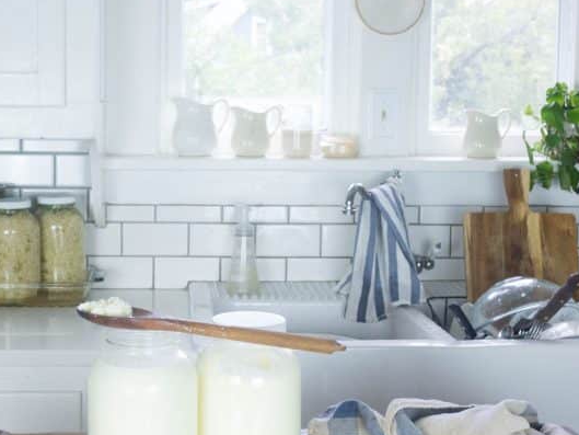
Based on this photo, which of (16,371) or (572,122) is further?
(572,122)

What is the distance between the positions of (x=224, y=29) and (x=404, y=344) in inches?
43.2

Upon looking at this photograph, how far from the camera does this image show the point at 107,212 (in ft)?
9.48

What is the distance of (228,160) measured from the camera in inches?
110

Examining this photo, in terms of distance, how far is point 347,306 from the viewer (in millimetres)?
2729

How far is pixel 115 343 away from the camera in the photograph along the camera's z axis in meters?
1.25

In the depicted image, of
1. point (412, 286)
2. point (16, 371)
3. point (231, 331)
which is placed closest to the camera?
point (231, 331)

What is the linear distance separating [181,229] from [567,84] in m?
1.14

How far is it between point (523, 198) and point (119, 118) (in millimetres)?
1088

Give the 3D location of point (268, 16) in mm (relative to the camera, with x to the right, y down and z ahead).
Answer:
(-57, -545, 2961)

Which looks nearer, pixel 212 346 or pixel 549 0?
pixel 212 346

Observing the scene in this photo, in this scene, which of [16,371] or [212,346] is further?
[16,371]

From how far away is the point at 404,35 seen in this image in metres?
2.94

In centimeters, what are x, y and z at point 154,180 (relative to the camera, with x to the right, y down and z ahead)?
(-36, -10, 290)

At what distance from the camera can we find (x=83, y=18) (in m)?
2.47

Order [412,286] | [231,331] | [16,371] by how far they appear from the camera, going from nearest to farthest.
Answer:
[231,331] → [16,371] → [412,286]

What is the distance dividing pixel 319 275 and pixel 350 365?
709 millimetres

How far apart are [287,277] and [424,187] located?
17.5 inches

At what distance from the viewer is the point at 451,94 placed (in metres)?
3.04

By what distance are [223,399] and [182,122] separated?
1.63m

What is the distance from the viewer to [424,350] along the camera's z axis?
7.54 feet

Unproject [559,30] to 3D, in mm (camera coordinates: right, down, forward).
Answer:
(752, -522, 3070)

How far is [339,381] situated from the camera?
2.28 metres
